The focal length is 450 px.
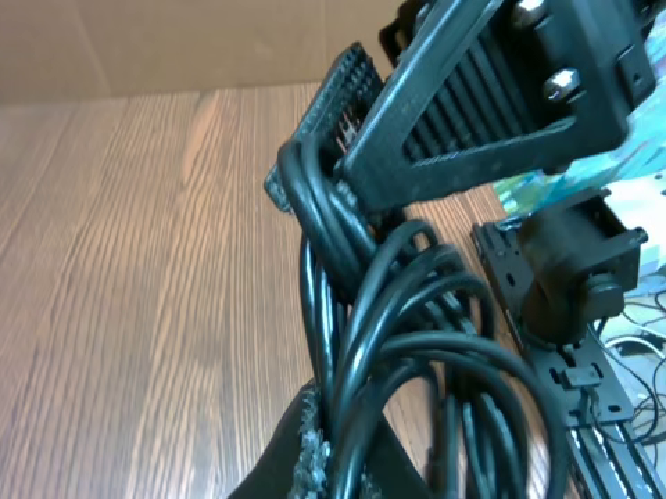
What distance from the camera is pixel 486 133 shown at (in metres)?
0.120

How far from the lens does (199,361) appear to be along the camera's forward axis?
1.476 ft

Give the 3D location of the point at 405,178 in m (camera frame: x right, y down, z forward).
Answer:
(0.018, -0.018, 0.113)

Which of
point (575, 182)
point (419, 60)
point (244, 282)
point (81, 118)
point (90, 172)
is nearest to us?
point (419, 60)

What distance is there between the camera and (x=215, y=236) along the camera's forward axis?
564 mm

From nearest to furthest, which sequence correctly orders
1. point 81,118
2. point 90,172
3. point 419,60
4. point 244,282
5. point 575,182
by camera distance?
1. point 419,60
2. point 244,282
3. point 90,172
4. point 81,118
5. point 575,182

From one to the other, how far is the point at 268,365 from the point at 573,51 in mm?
391

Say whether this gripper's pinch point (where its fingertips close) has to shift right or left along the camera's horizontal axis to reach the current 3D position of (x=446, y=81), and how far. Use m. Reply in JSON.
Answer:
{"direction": "right", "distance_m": 0.027}

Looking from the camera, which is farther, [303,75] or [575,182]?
[575,182]

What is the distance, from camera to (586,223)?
335 millimetres

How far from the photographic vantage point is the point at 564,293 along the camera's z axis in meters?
0.327

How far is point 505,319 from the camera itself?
1.517ft

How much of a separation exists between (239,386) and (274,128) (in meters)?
0.431

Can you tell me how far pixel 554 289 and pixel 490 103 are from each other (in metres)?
0.258

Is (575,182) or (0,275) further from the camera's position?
(575,182)

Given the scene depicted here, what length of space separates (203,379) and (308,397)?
15.17 inches

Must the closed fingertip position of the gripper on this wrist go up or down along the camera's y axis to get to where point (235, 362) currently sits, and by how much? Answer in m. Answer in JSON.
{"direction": "down", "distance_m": 0.078}

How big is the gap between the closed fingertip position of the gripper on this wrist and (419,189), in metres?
0.057

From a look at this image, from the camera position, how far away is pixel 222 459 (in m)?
0.387

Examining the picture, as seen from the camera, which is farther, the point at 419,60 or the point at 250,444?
the point at 250,444

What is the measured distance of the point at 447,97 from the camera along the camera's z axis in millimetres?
114

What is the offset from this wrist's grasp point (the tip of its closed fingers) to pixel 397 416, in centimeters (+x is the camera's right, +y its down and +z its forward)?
(5.7, 11.7, 31.1)

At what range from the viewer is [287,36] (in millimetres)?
743

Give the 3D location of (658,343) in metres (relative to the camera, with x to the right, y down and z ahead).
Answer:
(0.995, 0.286, 1.337)

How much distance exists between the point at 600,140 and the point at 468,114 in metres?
0.037

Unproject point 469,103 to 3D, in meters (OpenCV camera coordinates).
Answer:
(0.036, -0.038, 0.116)

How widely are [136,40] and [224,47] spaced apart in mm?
136
